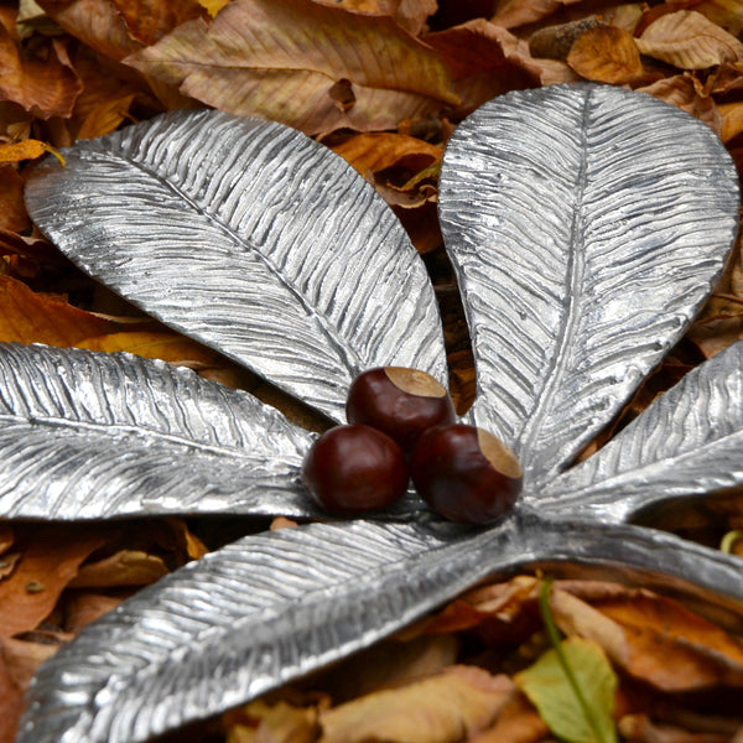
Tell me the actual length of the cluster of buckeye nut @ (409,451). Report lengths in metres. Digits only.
0.057

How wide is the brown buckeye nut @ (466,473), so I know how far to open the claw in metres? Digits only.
0.031

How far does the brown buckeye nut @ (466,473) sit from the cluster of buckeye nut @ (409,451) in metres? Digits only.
0.027

